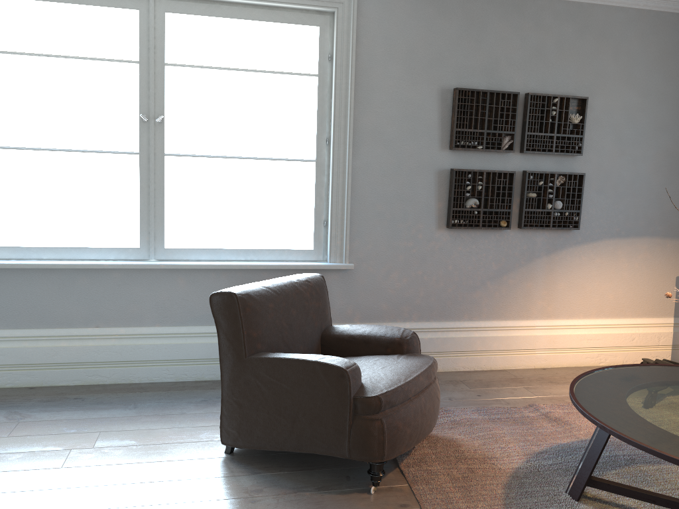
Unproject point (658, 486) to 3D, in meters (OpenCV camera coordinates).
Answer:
(1.40, 1.04, 2.58)

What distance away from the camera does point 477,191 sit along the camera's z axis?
4.14 meters

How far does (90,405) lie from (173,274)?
3.02 feet

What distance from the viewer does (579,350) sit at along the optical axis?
443 cm

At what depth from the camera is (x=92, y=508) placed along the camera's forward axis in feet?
7.54

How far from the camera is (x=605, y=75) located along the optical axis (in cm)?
428

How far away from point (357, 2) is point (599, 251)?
2525mm

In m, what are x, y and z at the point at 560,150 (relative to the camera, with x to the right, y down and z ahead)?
(1.60, -0.72, 4.25)

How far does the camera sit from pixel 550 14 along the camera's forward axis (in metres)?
4.14

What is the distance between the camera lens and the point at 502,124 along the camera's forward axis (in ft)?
13.4

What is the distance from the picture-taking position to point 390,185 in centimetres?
402

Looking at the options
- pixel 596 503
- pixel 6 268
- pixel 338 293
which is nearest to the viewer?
pixel 596 503

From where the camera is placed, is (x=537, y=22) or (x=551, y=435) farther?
(x=537, y=22)

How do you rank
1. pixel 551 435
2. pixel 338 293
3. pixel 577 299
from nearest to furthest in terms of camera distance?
1. pixel 551 435
2. pixel 338 293
3. pixel 577 299

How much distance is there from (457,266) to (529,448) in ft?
5.08

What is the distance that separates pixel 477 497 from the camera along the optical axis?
2448mm

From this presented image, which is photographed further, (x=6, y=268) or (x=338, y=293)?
(x=338, y=293)

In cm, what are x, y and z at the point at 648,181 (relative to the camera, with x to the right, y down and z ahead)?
(234, -52, 445)

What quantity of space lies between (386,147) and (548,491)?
2.34m

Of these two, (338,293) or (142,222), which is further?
(338,293)

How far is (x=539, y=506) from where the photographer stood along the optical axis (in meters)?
2.39

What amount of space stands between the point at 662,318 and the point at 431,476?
293 centimetres

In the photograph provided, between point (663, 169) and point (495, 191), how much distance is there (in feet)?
4.67
